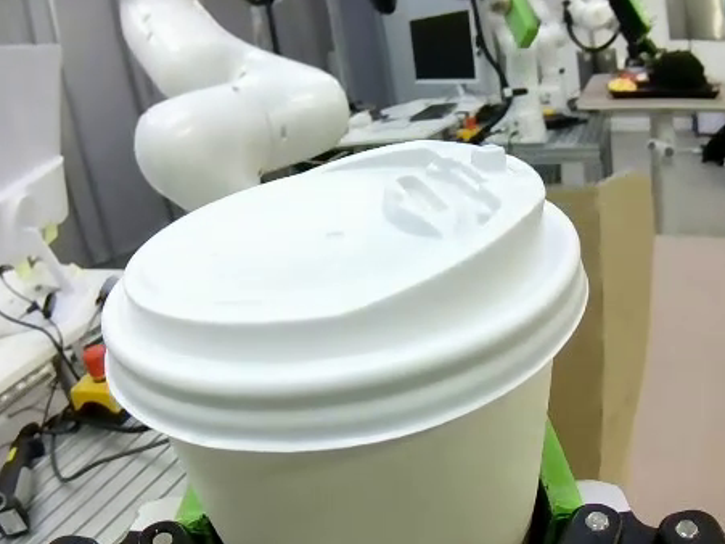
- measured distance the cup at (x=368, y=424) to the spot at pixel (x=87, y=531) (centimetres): 64.2
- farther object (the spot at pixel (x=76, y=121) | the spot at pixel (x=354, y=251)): spot at pixel (x=76, y=121)
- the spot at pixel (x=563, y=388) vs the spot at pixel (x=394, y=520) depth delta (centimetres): 9.1
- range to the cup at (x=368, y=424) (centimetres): 7.1
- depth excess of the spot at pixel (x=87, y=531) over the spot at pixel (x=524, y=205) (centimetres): 48.0
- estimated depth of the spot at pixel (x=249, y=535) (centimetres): 9.1
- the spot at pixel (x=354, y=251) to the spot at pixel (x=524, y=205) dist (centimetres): 2.6
